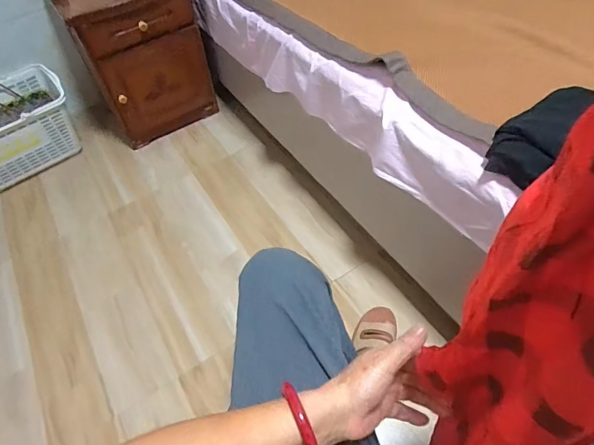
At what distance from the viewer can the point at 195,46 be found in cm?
125.7

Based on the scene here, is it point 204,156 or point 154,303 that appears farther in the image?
point 204,156

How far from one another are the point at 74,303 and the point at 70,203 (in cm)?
36.4

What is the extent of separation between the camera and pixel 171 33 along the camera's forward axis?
1.18 meters

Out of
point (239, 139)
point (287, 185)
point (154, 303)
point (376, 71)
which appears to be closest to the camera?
point (376, 71)

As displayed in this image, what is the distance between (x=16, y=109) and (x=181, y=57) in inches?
22.78

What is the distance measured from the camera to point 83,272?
3.646 ft

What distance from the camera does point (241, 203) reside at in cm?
123.3

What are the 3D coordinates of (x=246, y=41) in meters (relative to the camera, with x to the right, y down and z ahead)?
(-0.133, -0.478, 1.052)

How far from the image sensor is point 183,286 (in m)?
1.08

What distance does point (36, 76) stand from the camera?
1.29m

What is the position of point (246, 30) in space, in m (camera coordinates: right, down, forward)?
(-0.128, -0.490, 1.012)

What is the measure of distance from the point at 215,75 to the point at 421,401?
1.20 m

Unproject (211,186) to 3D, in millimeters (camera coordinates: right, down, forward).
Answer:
(-270, -114, 1276)

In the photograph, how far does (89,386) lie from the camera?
94.8cm

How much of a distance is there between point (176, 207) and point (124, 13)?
0.55 metres

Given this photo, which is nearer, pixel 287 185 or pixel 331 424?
pixel 331 424

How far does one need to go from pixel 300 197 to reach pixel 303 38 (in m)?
0.48

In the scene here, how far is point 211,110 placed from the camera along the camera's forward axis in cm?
144.5

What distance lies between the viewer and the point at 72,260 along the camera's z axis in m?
1.13

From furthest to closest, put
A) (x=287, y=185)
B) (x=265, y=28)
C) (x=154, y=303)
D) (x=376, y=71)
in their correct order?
(x=287, y=185), (x=154, y=303), (x=265, y=28), (x=376, y=71)

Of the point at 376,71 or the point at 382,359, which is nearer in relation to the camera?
the point at 382,359

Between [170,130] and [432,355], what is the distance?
127.1 centimetres
